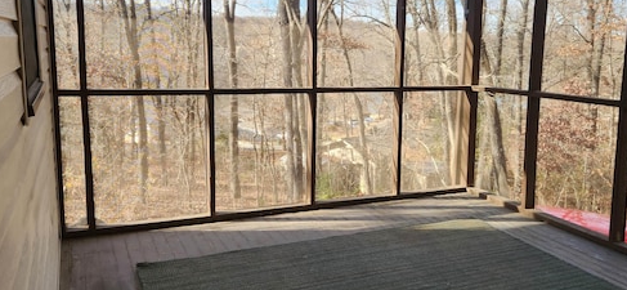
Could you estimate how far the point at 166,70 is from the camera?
268 inches

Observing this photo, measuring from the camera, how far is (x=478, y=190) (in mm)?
5894

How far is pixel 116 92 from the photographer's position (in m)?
4.38

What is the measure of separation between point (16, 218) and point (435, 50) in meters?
7.23

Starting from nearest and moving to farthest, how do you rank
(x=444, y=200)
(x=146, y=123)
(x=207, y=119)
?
(x=207, y=119) → (x=444, y=200) → (x=146, y=123)

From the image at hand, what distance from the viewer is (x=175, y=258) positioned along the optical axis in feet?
13.3

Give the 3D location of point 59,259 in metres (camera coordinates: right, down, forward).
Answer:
(-1.75, 0.79, 3.91)

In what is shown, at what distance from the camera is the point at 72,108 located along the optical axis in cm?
657

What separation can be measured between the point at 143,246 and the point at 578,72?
212 inches

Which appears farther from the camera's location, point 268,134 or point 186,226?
point 268,134

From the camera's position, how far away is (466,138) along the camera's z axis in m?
5.88

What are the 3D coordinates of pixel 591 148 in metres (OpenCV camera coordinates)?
(3.45, 0.05, 6.61)

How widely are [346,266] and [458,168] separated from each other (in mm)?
2638

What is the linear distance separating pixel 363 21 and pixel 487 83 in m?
1.92

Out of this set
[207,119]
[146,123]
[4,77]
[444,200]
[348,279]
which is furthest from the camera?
[146,123]

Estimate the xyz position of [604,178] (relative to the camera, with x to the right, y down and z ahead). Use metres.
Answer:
(3.60, 0.42, 6.59)

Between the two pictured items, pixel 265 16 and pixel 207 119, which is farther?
pixel 265 16

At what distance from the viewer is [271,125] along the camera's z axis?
7658 mm

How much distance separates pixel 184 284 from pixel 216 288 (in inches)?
9.0

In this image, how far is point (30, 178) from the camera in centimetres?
188

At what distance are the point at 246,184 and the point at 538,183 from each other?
4.04 m

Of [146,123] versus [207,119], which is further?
[146,123]

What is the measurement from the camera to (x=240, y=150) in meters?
7.65
